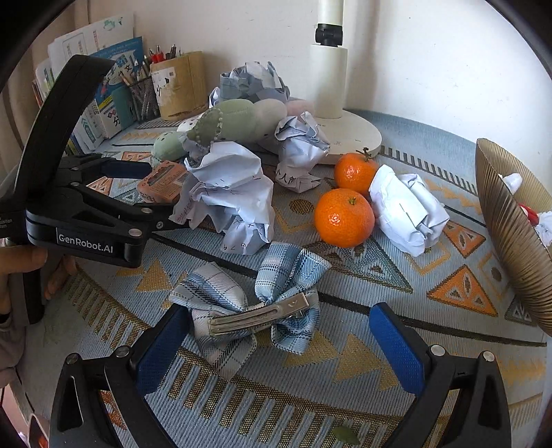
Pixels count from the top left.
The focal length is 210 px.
Input: Distance of the white lamp at x=328, y=79 from the lens? Answer in metres.
Output: 0.191
Input: camera to the desk at x=339, y=310 distance pls
Answer in metres.
Output: 0.114
Input: depth from camera for the point at x=328, y=168
Answer in metres.
Output: 0.191
